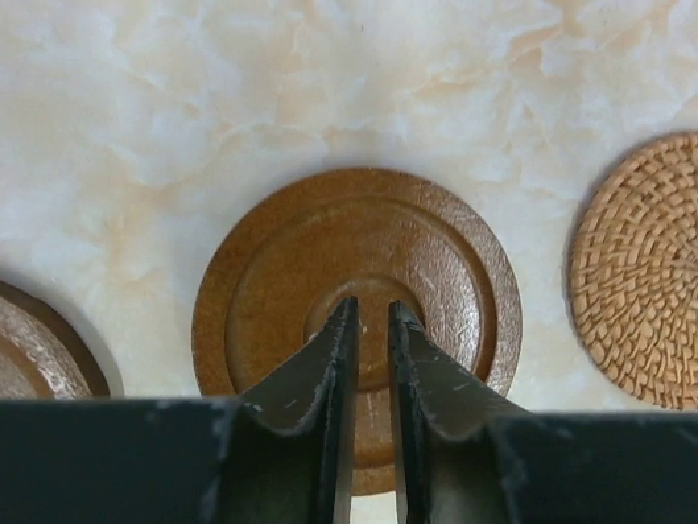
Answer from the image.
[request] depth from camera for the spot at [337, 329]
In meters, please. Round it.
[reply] It's about 0.12m away.
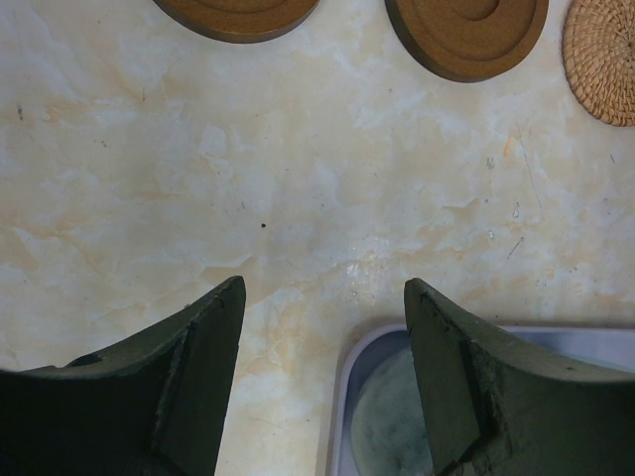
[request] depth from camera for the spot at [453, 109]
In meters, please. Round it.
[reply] It's about 0.24m away.
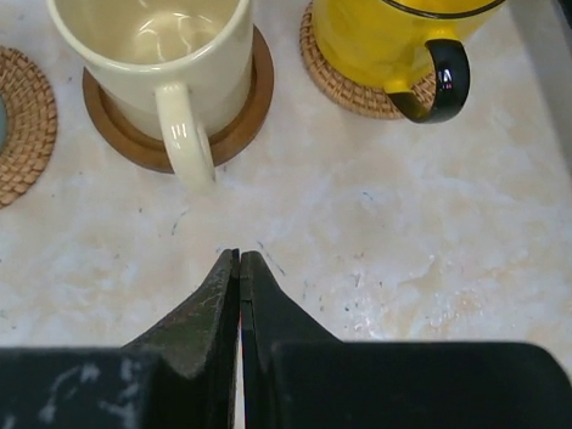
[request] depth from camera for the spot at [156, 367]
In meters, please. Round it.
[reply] It's about 0.03m away.
